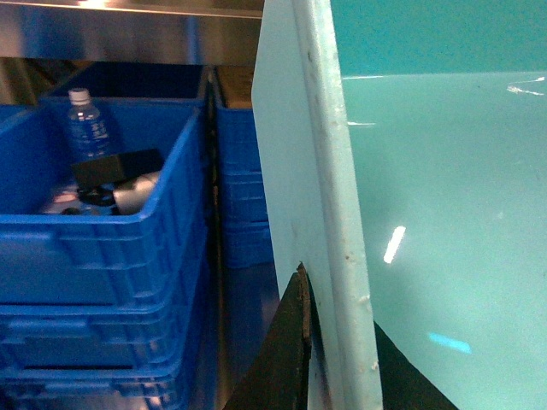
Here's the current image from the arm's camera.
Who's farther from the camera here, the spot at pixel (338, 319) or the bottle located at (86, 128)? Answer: the bottle located at (86, 128)
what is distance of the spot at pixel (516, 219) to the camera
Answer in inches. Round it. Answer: 7 in
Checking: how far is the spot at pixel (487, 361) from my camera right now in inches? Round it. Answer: 6 in
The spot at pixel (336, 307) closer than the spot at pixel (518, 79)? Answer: yes
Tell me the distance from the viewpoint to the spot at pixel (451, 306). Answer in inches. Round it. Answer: 6 in
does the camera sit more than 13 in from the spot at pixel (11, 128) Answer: yes
